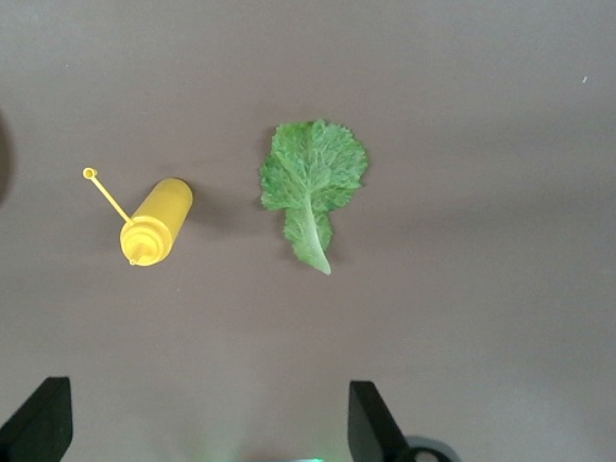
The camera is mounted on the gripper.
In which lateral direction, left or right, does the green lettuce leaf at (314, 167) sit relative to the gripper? right
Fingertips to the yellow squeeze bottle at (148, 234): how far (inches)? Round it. approx. 10 inches
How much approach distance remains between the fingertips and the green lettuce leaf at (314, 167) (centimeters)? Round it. approx. 37 centimeters
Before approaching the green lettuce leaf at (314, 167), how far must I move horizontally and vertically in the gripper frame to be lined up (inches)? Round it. right: 4 inches, up: 3 inches
